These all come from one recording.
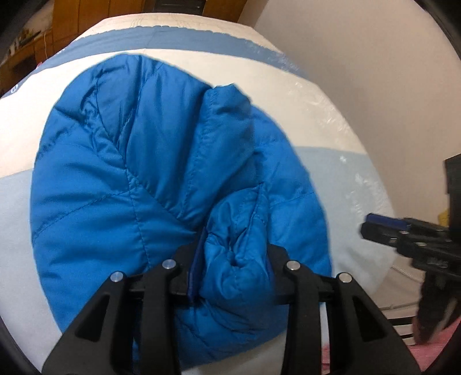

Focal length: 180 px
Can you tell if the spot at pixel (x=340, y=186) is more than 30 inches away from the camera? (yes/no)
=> no
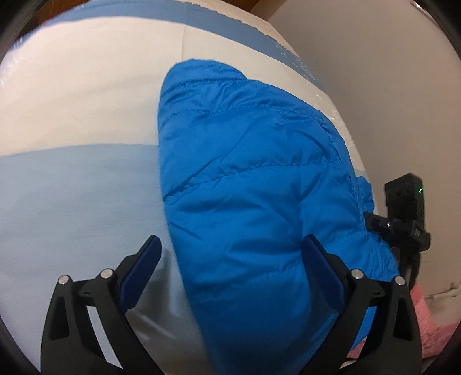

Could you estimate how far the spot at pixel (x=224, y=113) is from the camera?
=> 5.6 inches
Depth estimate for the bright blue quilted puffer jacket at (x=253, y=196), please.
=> 4.5 inches
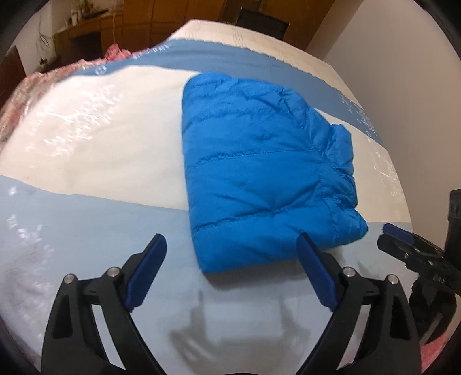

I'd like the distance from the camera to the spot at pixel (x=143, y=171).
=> 8.8 inches
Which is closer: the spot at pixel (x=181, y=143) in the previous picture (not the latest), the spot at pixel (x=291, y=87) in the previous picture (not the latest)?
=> the spot at pixel (x=181, y=143) in the previous picture (not the latest)
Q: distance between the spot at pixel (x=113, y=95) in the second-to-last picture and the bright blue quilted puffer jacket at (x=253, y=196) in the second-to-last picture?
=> 7.2 inches
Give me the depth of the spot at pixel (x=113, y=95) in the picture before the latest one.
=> 5.5 inches
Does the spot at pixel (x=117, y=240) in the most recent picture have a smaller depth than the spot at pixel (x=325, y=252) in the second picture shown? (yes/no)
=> no
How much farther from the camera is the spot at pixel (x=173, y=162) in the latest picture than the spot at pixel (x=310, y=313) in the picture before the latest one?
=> 5.6 inches
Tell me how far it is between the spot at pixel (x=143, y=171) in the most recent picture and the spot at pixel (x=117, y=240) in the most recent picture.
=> 4.0 inches
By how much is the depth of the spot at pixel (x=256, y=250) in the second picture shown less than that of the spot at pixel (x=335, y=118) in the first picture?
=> 14.6 inches
